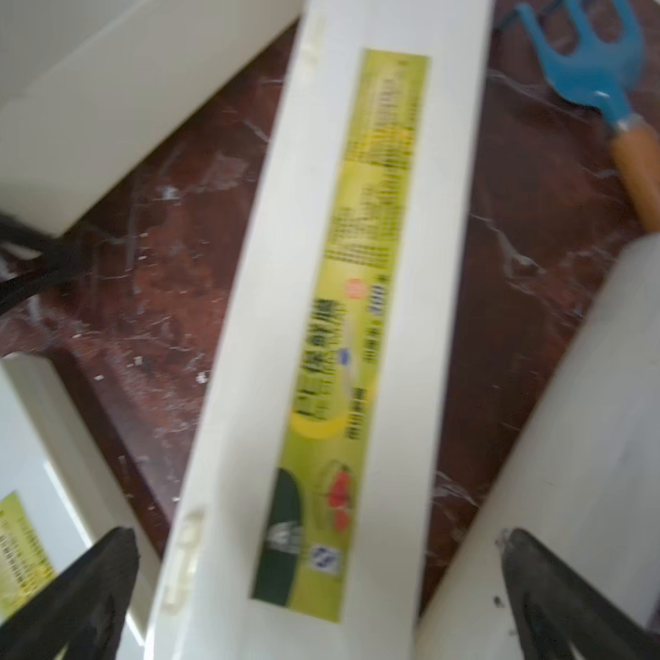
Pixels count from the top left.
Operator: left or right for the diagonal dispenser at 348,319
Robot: Right
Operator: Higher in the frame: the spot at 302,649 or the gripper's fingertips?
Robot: The gripper's fingertips
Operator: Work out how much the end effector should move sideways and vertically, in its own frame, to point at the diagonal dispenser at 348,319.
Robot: Right: 0.012 m, up: 0.029 m
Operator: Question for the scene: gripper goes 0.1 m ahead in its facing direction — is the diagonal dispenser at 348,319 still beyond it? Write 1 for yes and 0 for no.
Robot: 0
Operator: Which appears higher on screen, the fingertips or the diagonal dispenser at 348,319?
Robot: The diagonal dispenser at 348,319
